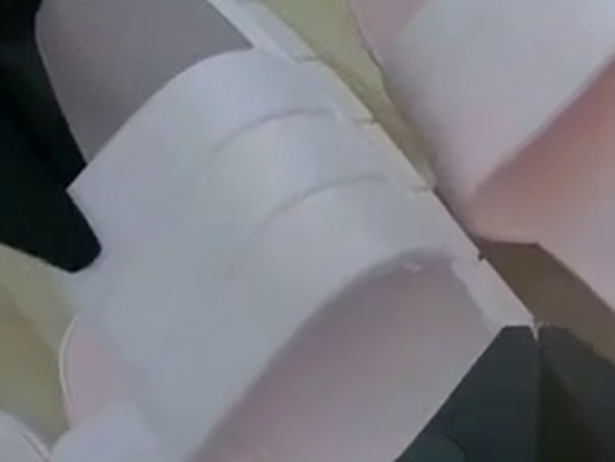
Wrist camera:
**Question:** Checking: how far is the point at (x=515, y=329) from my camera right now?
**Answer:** 0.102 m

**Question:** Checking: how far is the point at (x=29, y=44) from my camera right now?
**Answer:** 0.224 m

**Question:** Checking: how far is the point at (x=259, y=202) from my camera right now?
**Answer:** 0.182 m

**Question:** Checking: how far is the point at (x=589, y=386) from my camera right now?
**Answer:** 0.082 m

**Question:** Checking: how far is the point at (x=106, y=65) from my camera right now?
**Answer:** 0.229 m

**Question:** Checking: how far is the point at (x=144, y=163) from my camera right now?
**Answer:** 0.203 m

